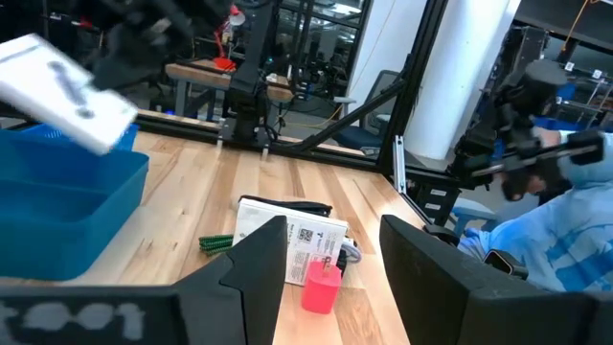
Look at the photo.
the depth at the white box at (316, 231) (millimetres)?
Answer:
333 millimetres
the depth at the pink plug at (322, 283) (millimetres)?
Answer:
311 millimetres
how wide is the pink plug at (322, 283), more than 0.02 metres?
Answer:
Yep
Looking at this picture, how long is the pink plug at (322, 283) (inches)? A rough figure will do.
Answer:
2 inches
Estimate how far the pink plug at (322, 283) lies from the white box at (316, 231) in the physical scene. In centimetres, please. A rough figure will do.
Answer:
5 centimetres
